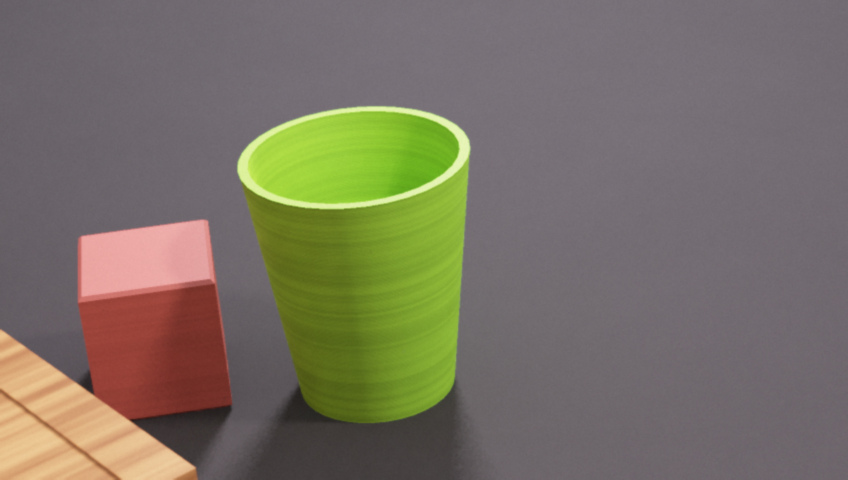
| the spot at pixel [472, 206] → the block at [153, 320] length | 172 mm. |
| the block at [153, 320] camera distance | 670 mm. |
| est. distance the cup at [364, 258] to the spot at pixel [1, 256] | 213 mm. |
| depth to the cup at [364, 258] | 637 mm. |
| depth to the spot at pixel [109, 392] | 680 mm. |
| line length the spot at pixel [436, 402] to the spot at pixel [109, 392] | 104 mm. |
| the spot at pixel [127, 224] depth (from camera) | 812 mm. |
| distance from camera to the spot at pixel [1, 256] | 797 mm. |
